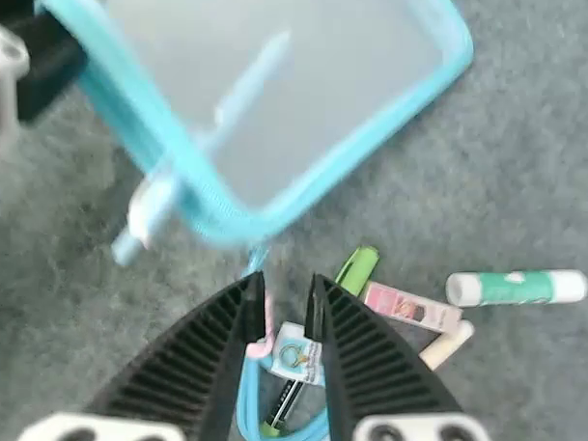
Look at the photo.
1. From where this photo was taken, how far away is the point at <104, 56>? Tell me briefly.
Close to 167 mm.
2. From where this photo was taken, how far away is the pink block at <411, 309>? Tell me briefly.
Close to 255 mm.
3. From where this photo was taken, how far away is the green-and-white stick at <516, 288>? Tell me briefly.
Close to 260 mm.
